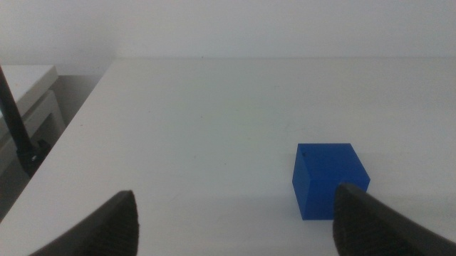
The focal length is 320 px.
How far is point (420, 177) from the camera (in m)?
0.340
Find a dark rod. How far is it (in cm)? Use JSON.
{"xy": [15, 116], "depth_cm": 42.4}
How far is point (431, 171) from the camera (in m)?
0.349
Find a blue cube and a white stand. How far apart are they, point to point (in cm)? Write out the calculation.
Blue cube: at (329, 180), depth ≈ 26.7 cm
White stand: at (29, 89), depth ≈ 50.2 cm
Difference in the image plane ≈ 40.3 cm
Depth difference = 50.2 − 26.7 = 23.5 cm
Distance = √(difference in the image plane² + depth difference²) = √(40.3² + 23.5²) = 46.7 cm
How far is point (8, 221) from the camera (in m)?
0.295
